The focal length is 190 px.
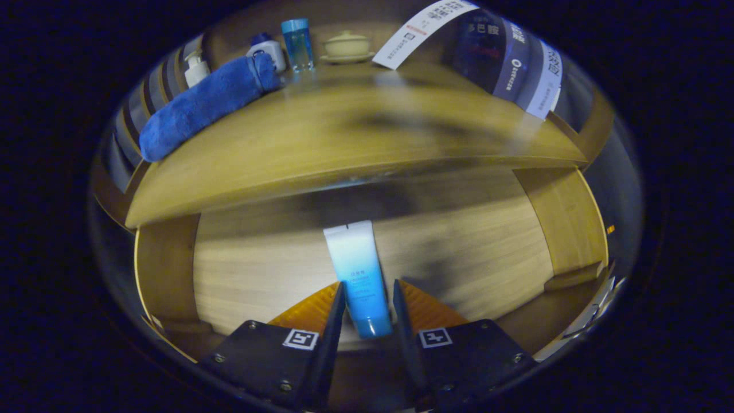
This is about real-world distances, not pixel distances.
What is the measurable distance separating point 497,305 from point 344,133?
23.3cm

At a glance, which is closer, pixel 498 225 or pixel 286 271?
pixel 286 271

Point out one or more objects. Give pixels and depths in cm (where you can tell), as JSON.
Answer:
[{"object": "blue bottle", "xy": [297, 45]}, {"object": "wooden countertop", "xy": [344, 143], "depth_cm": 9.2}, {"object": "white pump bottle", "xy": [196, 69]}, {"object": "open wooden drawer", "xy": [258, 269], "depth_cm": 16.9}, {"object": "rolled blue towel", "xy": [203, 106]}, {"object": "small lidded bowl", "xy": [347, 46]}]

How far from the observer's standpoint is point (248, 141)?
99 millimetres

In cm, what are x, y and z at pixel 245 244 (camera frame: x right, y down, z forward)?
(-14.8, 4.1, 18.1)

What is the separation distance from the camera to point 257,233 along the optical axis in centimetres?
18.7

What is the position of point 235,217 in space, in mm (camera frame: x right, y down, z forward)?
(-176, 5, 196)

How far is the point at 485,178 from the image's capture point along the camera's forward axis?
221 mm

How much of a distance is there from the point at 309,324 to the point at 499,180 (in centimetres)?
28.3

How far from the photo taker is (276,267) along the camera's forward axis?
0.171 m

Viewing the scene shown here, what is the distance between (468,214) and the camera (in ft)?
0.647

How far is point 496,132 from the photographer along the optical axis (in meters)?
0.102

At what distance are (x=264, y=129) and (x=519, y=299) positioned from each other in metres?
0.316

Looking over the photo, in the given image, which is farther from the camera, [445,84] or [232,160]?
[445,84]

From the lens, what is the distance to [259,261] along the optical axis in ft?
0.566

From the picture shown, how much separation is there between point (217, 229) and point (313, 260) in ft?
0.512

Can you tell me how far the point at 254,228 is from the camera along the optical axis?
0.623 feet

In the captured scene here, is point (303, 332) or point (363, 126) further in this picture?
point (363, 126)
